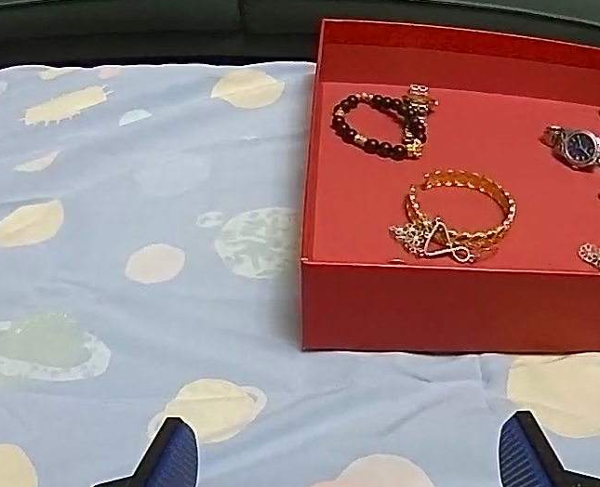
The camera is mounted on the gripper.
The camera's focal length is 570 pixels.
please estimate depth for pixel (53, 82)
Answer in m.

0.419m

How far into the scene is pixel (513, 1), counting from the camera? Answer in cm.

79.7cm

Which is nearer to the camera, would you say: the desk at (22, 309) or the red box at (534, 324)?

The red box

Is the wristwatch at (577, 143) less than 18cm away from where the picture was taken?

No

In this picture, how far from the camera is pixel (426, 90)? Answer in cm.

38.7cm

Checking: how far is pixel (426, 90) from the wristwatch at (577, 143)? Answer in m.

0.112m

